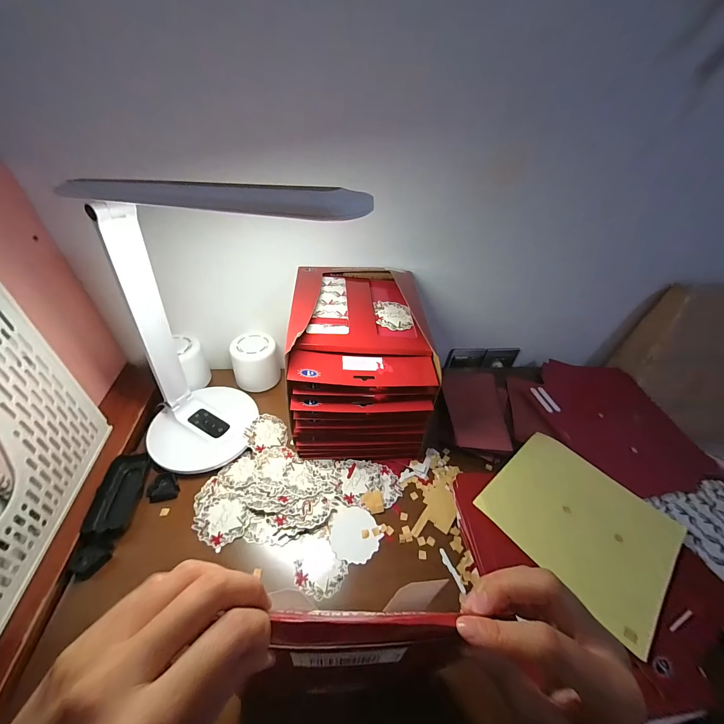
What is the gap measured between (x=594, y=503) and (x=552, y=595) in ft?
1.30

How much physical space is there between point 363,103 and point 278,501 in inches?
35.30

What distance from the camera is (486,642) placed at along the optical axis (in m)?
0.16

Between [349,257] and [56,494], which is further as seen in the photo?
[349,257]

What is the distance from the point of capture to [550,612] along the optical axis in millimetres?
170

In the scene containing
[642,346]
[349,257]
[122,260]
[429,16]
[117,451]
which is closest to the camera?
[122,260]

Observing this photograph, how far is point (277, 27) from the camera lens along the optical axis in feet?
2.14

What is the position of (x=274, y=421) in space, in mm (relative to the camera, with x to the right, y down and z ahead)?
(-152, 104, 530)

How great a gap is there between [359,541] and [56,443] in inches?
16.11

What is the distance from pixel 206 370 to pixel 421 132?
751 millimetres

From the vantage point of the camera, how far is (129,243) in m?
0.32

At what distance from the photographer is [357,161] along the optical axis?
2.702 ft

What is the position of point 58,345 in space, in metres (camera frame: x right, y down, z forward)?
(-0.470, -0.025, 0.471)

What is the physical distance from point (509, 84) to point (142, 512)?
98.9cm

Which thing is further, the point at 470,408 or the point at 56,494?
the point at 470,408

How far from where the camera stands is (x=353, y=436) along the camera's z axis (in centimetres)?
48.6

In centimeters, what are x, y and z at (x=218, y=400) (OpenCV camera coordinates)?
(-25.4, 6.9, 53.7)

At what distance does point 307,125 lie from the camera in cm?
77.8

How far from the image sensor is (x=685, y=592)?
1.280 feet

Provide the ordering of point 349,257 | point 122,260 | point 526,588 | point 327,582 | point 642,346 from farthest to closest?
point 349,257
point 642,346
point 327,582
point 122,260
point 526,588

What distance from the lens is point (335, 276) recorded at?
1.719 feet

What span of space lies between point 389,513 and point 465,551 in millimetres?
113

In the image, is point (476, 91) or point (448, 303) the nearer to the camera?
point (476, 91)
